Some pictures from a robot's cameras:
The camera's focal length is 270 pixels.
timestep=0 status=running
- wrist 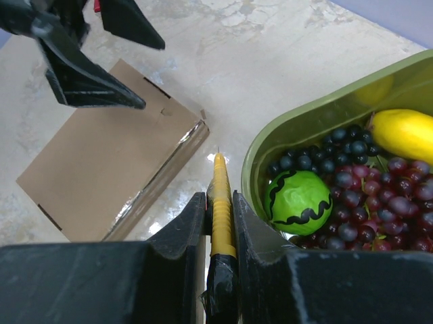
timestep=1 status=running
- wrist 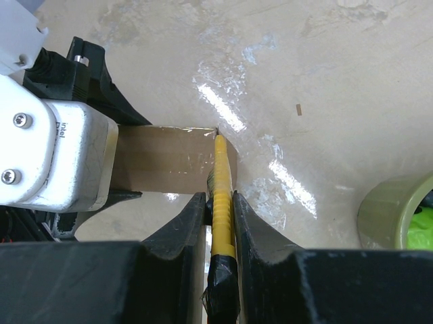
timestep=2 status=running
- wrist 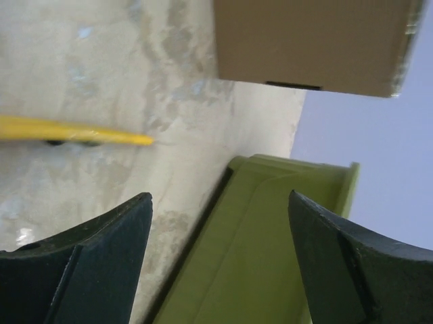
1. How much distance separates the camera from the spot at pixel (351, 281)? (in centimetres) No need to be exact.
8
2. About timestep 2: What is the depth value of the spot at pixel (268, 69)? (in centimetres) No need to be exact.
28
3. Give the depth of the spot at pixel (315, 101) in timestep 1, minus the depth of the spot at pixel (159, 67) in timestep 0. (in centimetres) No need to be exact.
-9
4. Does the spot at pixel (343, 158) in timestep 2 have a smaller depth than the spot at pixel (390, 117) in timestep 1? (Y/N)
N
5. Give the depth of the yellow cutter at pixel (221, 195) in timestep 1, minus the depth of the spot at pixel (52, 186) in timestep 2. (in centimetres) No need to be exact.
-5
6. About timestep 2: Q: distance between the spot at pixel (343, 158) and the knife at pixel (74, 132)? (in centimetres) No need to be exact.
61
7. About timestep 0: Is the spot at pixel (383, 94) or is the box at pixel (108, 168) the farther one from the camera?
box at pixel (108, 168)
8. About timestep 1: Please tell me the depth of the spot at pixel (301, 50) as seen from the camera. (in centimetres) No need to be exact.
41
